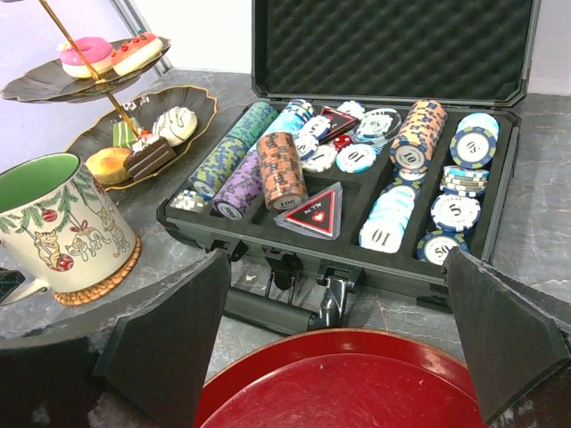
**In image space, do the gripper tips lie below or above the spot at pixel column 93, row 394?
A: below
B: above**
B: above

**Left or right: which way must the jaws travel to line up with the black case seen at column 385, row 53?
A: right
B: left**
A: right

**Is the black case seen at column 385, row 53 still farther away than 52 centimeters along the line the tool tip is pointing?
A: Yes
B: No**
B: No

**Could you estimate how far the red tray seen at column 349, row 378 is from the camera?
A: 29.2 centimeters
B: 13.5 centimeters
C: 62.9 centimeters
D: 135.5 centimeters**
A: 29.2 centimeters

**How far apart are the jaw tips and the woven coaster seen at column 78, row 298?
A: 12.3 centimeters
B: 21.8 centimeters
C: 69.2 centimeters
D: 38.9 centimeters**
D: 38.9 centimeters

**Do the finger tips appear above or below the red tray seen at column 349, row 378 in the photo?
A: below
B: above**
B: above

